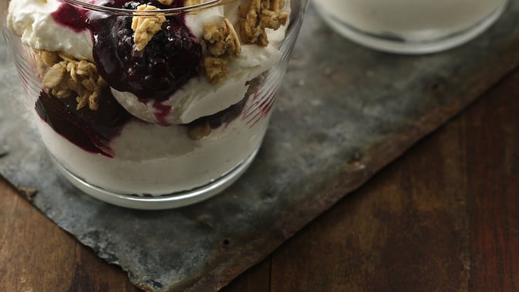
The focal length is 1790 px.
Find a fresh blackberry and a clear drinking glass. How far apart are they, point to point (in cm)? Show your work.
Fresh blackberry: pixel (146, 61), depth ≈ 43.9 cm
Clear drinking glass: pixel (131, 34), depth ≈ 44.1 cm
Offset across the image ≈ 0.8 cm
Depth offset = 44.1 - 43.9 = 0.2 cm
Distance = √(offset across the image² + depth offset²) = √(0.8² + 0.2²) = 0.8 cm
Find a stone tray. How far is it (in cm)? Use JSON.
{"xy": [362, 82], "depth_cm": 53.6}
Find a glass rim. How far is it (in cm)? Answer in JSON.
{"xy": [162, 10], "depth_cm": 43.7}
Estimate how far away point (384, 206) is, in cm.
49.9
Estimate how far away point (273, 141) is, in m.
0.517
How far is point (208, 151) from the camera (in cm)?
47.9
